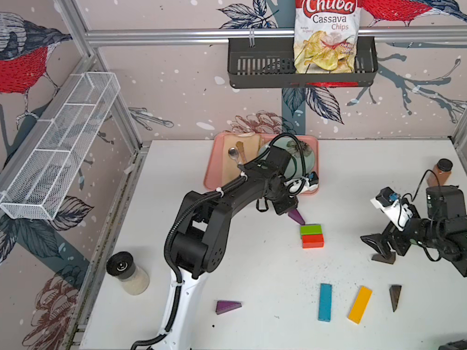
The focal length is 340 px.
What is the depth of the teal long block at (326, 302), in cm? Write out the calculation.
True size ≈ 9.4 cm
Edge pixels: (326, 283), (326, 321)
Apparent size = 321 - 283 = 38 px
Depth = focal length · true size / apparent size = 340 · 9.4 / 38 = 84.1 cm
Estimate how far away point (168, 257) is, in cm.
55.0
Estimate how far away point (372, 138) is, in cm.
127.2
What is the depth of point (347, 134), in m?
1.253
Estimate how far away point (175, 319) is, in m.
0.622
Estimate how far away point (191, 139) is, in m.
1.266
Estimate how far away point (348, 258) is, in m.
0.946
